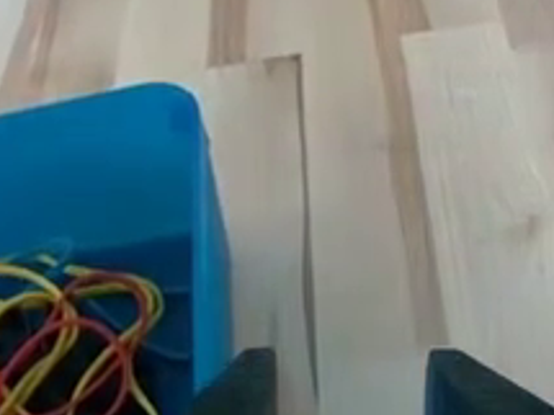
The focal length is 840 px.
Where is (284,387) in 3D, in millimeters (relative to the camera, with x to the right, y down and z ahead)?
(2, 59, 270)

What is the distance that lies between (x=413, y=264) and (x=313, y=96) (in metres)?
0.097

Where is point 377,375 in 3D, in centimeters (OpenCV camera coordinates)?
(3.2, 5.4, 26.6)

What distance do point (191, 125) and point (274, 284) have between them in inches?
2.55

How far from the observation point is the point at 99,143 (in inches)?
11.44

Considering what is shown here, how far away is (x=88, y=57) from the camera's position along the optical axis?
1.318 ft

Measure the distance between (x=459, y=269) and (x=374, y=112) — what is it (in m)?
0.084

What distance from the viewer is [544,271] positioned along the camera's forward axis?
278 mm

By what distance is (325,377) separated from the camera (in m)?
0.270

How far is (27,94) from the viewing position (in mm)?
394

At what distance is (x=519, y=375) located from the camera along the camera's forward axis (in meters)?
0.257

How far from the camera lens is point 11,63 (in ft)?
1.354

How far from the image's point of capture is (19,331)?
27.3 centimetres

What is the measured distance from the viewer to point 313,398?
0.266m

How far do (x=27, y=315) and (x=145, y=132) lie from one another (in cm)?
7.3

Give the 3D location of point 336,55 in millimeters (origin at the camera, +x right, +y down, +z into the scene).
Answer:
(26, -66, 367)
